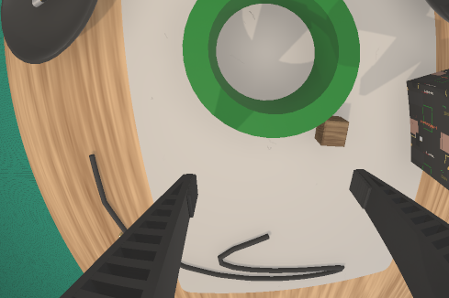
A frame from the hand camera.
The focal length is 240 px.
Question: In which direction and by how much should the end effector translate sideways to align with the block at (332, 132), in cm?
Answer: Right 5.1 cm

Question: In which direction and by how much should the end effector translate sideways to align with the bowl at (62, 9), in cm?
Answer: Left 17.8 cm

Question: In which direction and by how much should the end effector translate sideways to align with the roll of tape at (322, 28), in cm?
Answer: Right 3.5 cm

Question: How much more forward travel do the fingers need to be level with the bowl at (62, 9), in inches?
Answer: Around 3.2 in

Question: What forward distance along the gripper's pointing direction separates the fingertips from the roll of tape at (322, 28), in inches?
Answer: Around 2.0 in

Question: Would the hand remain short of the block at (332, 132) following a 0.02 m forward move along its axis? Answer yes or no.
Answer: Yes

